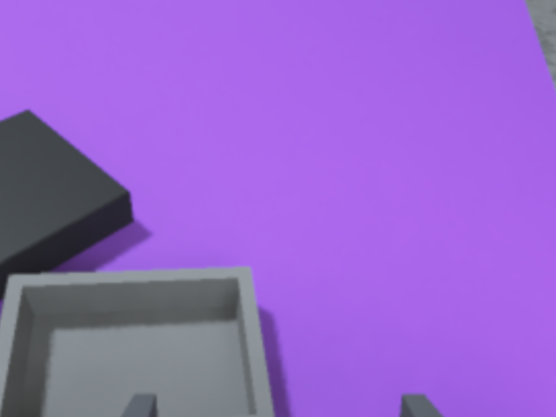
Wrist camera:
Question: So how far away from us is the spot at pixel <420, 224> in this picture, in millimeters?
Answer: approximately 310 millimeters

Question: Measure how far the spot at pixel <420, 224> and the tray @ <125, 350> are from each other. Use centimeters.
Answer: approximately 18 centimeters

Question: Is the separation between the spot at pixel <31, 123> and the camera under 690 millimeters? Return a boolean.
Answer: true

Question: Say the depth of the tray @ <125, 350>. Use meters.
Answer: approximately 0.22 meters

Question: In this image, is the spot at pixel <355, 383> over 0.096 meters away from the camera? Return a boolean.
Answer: true

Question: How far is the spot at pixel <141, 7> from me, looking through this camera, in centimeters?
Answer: approximately 46 centimeters

